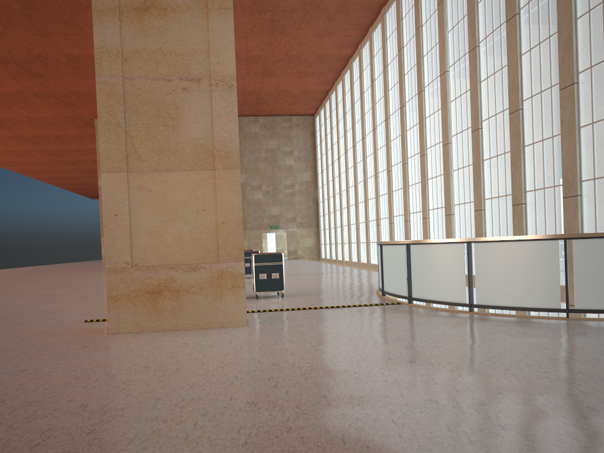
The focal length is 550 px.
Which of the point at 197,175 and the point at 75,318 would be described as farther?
the point at 75,318

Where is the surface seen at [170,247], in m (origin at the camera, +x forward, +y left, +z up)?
(12.16, 2.92, -0.48)

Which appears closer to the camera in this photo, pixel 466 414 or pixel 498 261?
pixel 466 414

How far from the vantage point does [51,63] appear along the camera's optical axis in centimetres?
4546

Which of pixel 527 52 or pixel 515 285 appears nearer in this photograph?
pixel 515 285

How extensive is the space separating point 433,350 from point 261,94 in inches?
2031

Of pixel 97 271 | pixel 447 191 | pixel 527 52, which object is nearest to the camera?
pixel 527 52

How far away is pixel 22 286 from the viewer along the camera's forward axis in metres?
32.4

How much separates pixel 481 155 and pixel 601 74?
7.70 m

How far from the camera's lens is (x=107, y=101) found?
12.1m

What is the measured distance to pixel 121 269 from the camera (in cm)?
1197

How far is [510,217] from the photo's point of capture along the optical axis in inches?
860

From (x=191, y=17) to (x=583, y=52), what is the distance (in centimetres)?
1213

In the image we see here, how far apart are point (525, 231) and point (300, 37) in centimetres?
2737

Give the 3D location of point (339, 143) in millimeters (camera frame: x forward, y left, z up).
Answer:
(53569, -3647, 7965)

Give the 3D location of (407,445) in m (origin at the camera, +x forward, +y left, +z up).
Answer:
(4.69, -0.92, -1.90)

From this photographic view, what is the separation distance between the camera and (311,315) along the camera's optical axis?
1361 cm

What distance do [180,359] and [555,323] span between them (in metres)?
7.29

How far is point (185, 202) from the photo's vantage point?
1224 cm

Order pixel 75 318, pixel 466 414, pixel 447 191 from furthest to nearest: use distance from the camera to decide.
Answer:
pixel 447 191
pixel 75 318
pixel 466 414

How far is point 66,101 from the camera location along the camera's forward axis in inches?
2225

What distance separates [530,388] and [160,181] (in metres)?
8.71

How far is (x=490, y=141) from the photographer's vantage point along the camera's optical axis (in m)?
23.4
